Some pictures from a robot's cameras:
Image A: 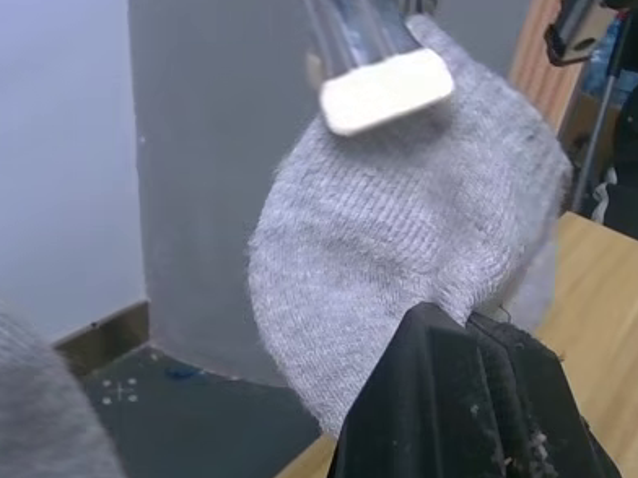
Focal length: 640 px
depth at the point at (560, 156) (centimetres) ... 11.5
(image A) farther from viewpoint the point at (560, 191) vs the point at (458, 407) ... point at (560, 191)
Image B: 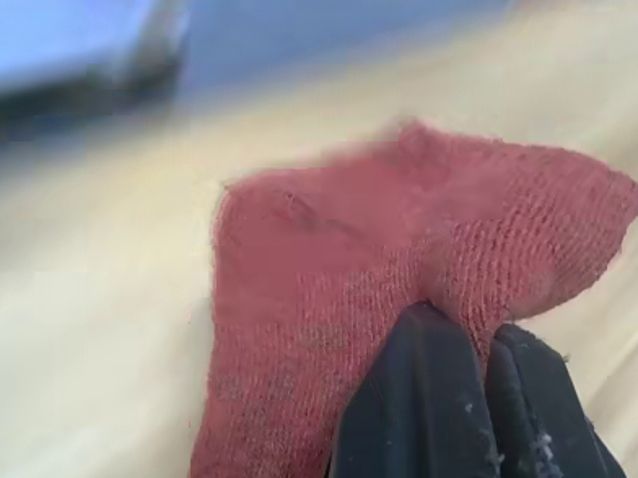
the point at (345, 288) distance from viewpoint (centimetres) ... 10.8
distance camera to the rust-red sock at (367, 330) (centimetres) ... 10.0
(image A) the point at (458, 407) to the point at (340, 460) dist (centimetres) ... 1.9
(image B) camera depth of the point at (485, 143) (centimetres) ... 13.4
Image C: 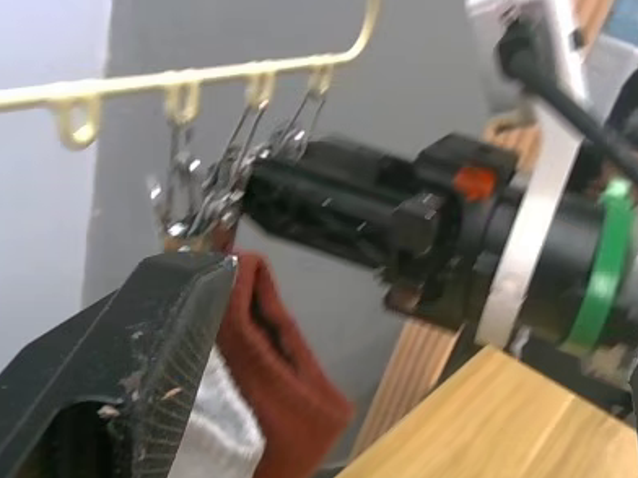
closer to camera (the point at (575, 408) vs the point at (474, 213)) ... point at (474, 213)
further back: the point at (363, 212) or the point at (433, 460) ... point at (433, 460)
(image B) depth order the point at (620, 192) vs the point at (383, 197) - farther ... point at (383, 197)
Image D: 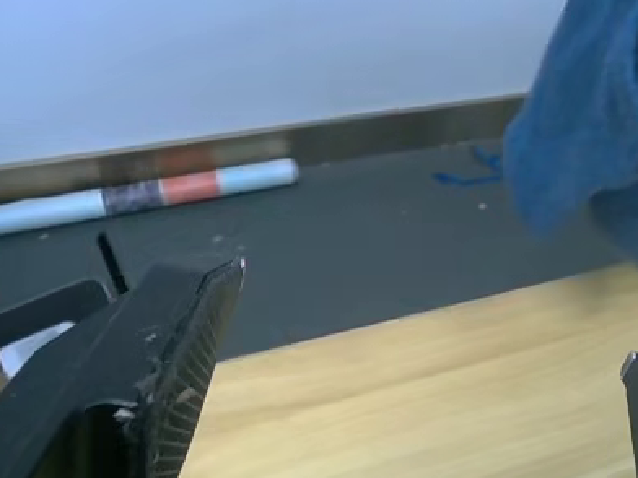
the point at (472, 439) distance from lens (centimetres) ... 26.2
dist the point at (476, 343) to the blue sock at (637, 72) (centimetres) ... 13.9
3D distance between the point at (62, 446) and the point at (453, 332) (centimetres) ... 25.6
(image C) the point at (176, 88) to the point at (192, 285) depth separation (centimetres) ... 7.3
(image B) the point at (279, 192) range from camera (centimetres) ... 13.8
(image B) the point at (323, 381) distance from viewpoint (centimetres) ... 9.8
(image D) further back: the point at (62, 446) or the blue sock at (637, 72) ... blue sock at (637, 72)
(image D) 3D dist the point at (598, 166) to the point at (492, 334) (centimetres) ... 9.3
